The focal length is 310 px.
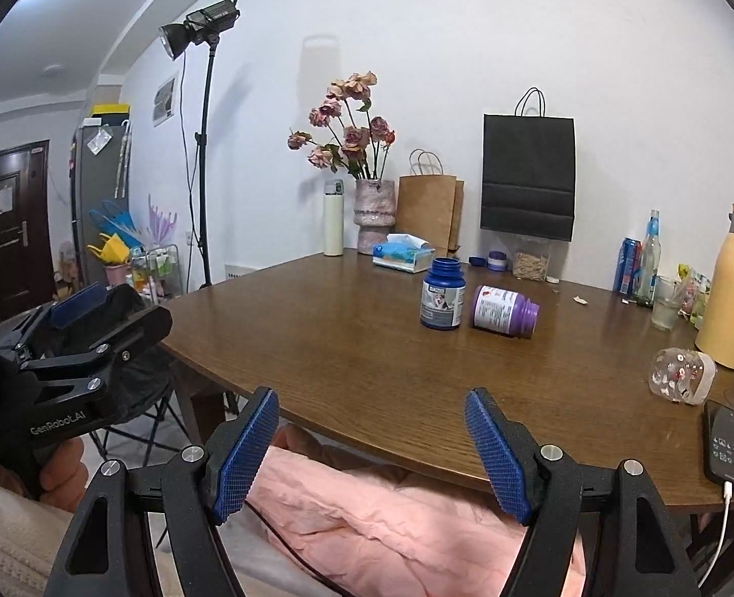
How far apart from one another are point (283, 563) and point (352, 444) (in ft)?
0.551

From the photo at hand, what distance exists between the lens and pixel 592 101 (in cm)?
59.8

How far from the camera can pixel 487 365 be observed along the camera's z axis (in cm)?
35.6

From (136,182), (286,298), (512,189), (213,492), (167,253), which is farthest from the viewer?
(136,182)

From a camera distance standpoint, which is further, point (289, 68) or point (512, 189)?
point (289, 68)

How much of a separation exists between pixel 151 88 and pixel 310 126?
1.780 meters

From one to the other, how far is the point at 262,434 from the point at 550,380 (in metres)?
0.343

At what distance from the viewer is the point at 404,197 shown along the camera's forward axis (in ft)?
3.098

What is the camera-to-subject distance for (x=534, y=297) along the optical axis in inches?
24.76

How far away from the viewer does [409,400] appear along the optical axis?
293 mm

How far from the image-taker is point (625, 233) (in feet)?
2.192

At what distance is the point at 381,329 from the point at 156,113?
236.0 cm

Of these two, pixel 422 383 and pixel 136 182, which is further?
pixel 136 182

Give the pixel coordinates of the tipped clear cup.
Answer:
(682, 374)

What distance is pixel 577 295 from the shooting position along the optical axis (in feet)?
2.158

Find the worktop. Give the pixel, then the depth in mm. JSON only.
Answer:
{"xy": [377, 368], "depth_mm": 352}

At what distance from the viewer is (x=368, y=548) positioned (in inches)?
8.41

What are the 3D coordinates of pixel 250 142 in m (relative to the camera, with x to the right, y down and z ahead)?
(-0.538, -0.720, 1.240)

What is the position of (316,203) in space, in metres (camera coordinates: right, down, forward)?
(-0.195, -0.370, 1.164)
